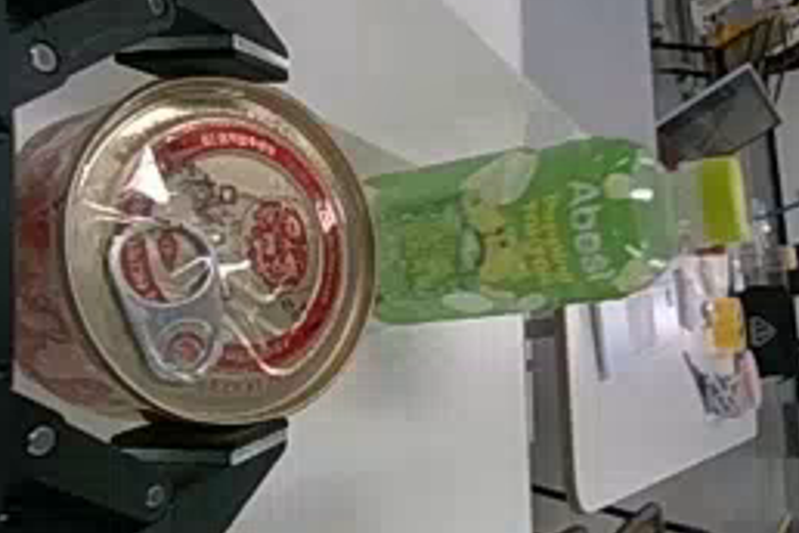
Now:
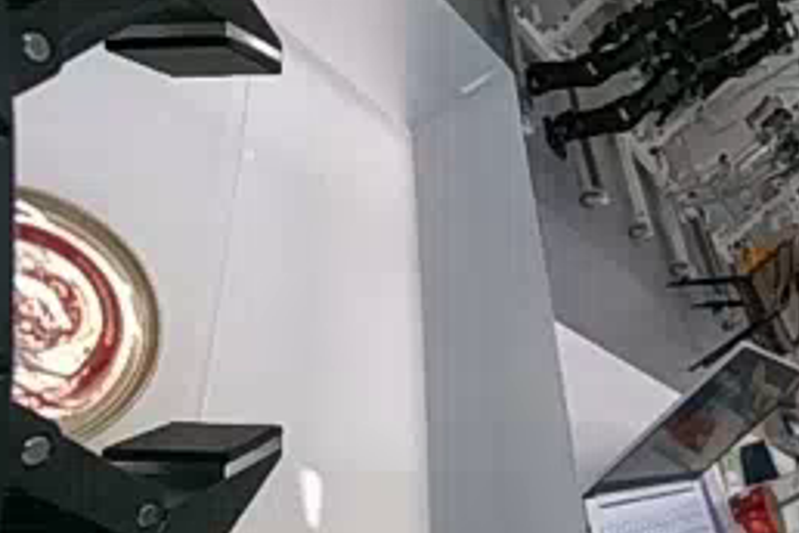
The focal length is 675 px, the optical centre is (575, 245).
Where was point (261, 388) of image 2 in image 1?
out of view
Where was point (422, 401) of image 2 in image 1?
[519, 27]
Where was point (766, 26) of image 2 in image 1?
out of view
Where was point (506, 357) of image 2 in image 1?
out of view
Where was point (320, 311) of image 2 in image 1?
out of view
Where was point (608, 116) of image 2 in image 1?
out of view
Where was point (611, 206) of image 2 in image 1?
out of view
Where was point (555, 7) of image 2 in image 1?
out of view
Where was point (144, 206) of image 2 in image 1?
out of view
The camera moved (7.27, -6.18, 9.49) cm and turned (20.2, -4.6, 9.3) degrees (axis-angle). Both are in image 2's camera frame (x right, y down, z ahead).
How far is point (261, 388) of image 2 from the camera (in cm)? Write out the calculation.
Match in image 1: out of view, so can't triangulate
Estimated depth ≈ 27.9 cm
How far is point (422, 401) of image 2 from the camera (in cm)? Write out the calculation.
Match in image 1: (519, 27)
Lens distortion: small
Without the rotation = (519, 27) rotated by (-20.2, 4.6, -9.3) degrees = (561, 279)
Disparity in x = 561 − 422 = 139 px
Pixels from centre = 561 − 575 = -14 px
Depth = (focal length × move right − pixels from centre × move ahead) ÷ disparity = (675 × 7.27 − (-14) × 9.49) ÷ 139 = (4907.25 − (-132.86)) ÷ 139 = 5040.11 ÷ 139 = 36.3 cm
